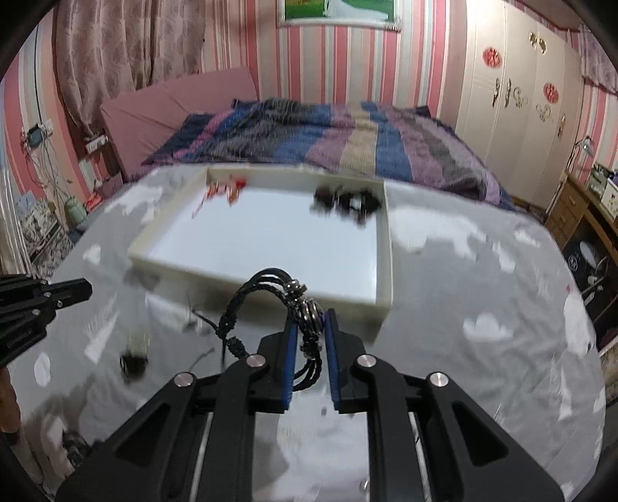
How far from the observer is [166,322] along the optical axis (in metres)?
0.22

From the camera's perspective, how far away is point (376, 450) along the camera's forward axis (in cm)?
3.9

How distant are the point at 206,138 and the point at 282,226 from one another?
1379 millimetres

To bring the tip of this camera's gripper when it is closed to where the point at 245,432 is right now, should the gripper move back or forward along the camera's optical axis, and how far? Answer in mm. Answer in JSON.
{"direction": "back", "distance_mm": 85}

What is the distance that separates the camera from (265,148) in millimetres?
1118

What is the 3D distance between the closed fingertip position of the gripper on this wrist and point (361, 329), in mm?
115

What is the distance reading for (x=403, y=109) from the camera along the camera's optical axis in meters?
2.08

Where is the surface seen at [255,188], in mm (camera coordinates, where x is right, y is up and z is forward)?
(-96, 116, 406)

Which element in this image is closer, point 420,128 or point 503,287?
point 503,287

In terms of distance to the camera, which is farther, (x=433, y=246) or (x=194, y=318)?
(x=433, y=246)

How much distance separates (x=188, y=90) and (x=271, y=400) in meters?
2.20

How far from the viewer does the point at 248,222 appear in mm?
341

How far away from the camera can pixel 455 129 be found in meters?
1.66

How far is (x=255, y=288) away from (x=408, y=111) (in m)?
2.67

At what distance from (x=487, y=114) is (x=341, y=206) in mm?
2257

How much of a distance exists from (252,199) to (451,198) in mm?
377

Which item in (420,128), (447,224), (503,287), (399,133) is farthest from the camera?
(420,128)

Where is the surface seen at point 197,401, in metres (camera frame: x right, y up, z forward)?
(-0.035, -0.046, 0.057)

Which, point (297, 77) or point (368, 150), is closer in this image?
point (368, 150)

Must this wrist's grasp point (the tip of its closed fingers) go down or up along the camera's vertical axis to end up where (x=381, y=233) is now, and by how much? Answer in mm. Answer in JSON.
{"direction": "up", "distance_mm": 65}

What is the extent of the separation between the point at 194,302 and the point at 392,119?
2.00 m

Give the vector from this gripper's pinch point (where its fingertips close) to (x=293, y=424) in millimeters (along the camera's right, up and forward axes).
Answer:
(-14, -105, 31)

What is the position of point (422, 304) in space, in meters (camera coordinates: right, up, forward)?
(0.128, -0.057, 0.244)

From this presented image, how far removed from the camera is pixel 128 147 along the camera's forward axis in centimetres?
108.0

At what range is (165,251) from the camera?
29.8 centimetres

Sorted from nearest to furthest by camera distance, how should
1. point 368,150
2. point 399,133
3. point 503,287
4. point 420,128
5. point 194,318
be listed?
point 194,318
point 503,287
point 368,150
point 399,133
point 420,128

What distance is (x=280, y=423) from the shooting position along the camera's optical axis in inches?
6.32
